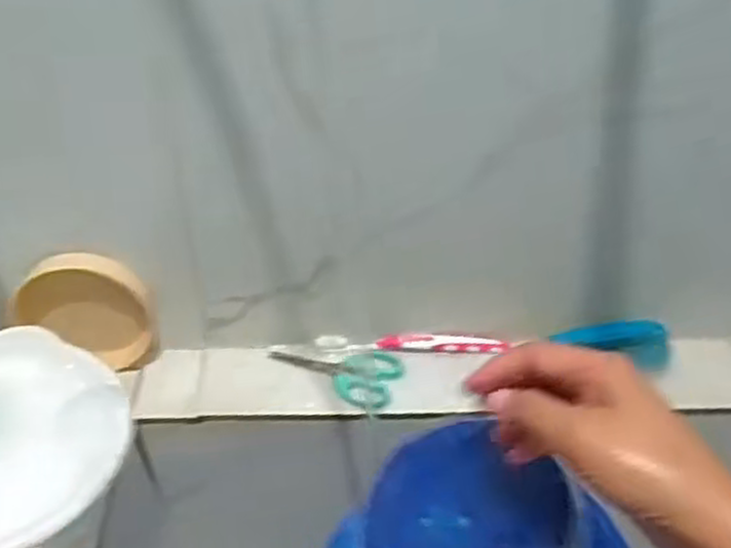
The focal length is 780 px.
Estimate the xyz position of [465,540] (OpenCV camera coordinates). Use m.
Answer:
(0.053, 0.143, 0.420)

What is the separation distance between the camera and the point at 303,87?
596 mm

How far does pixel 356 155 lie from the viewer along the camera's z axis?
0.633 metres

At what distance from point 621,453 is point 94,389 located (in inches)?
16.21

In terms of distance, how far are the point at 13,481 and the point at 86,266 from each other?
7.85 inches

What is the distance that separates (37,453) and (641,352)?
519mm

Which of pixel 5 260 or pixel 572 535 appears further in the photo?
pixel 5 260

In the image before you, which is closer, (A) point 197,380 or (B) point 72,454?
(B) point 72,454

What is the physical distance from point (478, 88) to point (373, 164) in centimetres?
10.4

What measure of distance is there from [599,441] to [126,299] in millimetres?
463

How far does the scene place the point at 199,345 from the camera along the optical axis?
750 mm

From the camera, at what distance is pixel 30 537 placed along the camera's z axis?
505 mm

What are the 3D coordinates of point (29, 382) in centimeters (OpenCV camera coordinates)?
(-26.4, 8.5, 60.2)

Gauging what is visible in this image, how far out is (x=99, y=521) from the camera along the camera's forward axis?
604mm

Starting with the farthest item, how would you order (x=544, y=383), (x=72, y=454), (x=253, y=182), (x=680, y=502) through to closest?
(x=253, y=182) → (x=72, y=454) → (x=544, y=383) → (x=680, y=502)

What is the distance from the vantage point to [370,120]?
24.20 inches

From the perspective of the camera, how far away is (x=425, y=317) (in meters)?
0.738

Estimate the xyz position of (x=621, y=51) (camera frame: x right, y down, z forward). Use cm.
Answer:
(18.3, -15.9, 56.6)

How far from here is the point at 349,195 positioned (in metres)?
0.654

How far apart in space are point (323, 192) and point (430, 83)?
0.413ft

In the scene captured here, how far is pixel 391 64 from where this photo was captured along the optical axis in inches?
23.30

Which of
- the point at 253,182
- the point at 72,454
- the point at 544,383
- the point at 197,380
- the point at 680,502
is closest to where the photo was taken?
the point at 680,502

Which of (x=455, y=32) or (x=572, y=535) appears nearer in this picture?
(x=572, y=535)
